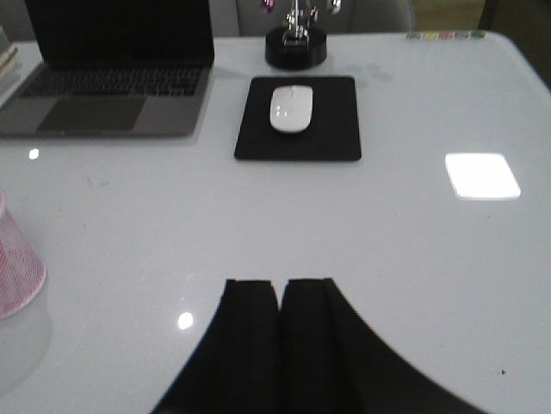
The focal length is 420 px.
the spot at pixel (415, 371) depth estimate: 0.077 m.
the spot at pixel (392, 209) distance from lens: 0.474 m.
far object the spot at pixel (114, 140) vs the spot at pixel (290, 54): The spot at pixel (290, 54).
